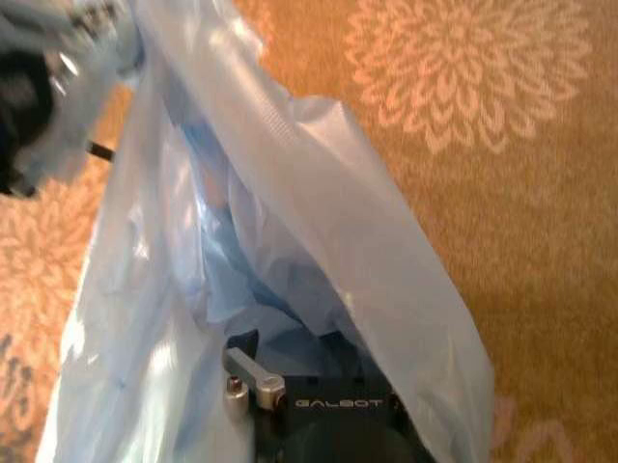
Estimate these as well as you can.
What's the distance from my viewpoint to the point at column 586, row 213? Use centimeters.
The point at column 586, row 213 sits about 45.0 centimeters away.
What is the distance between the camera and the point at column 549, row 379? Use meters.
The depth is 0.388 meters.
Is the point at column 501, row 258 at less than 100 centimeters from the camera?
Yes
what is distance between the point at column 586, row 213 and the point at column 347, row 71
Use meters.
Somewhere around 0.433 meters.
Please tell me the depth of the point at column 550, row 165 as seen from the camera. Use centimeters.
48.4 centimeters or so.
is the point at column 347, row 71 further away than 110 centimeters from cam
No
